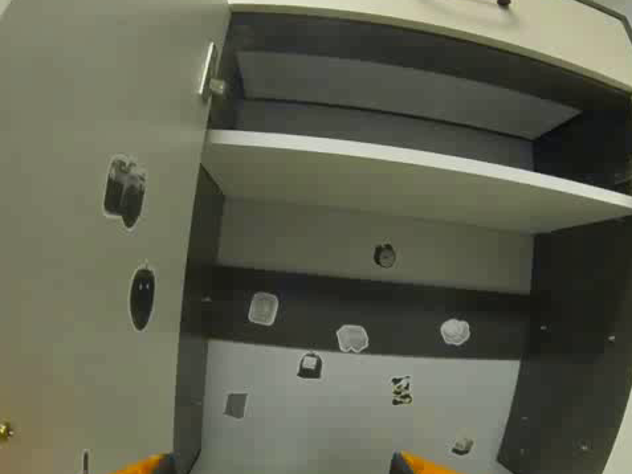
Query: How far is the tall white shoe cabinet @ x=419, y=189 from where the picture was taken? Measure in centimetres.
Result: Roughly 45.8 centimetres.
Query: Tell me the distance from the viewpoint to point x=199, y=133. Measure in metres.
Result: It's 0.356 metres away.
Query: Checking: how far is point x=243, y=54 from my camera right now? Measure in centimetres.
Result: Estimated at 49.0 centimetres.
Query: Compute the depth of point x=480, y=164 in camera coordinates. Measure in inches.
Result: I'd say 15.1 inches.
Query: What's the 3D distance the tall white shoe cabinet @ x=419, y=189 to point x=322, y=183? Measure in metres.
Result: That's roughly 0.107 metres.
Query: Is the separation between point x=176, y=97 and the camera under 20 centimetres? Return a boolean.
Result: false
